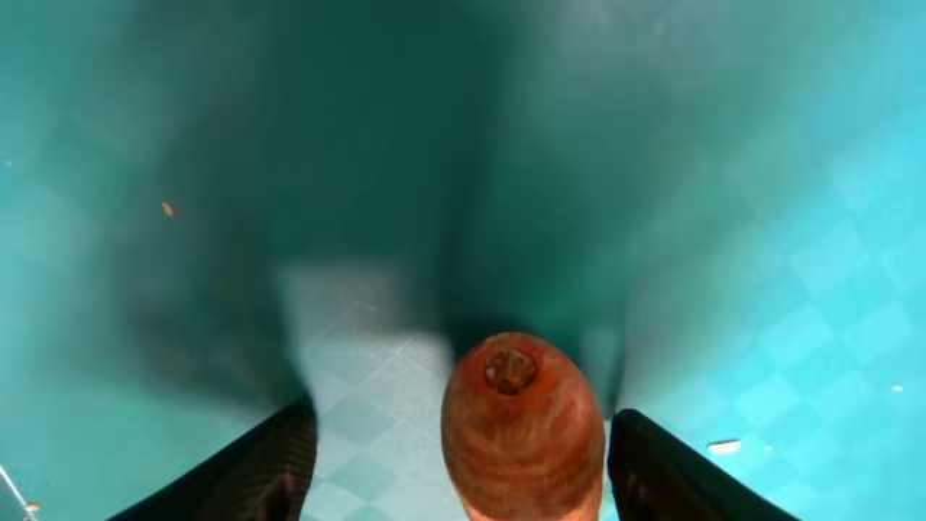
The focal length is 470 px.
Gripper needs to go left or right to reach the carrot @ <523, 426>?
Right.
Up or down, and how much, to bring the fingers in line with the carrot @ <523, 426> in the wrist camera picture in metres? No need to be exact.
Up 0.02 m.
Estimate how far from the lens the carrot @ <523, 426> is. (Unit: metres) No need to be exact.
0.07 m.
